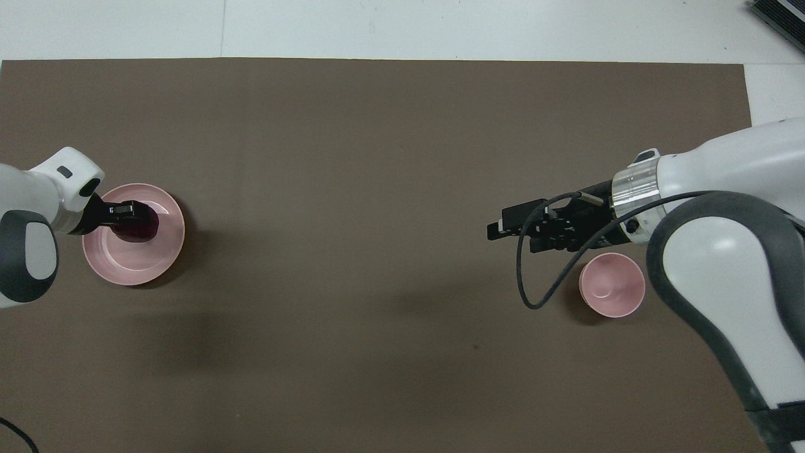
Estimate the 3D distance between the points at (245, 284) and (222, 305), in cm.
6.0
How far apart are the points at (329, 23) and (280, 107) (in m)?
0.21
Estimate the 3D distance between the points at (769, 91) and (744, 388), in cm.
93.2
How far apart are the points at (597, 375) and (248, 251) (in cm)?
73.4
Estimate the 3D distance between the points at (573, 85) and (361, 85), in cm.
45.6
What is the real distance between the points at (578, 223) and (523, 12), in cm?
66.8
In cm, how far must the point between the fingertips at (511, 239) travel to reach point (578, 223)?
12.9
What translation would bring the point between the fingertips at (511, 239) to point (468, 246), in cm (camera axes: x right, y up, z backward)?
-2.1, -2.2, -26.3
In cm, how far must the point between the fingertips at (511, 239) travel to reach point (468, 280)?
27.0
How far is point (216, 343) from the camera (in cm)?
83.9
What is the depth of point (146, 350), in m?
0.83
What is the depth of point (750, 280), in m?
0.29
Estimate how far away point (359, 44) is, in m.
0.94
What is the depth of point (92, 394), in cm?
82.0
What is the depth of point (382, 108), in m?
0.92
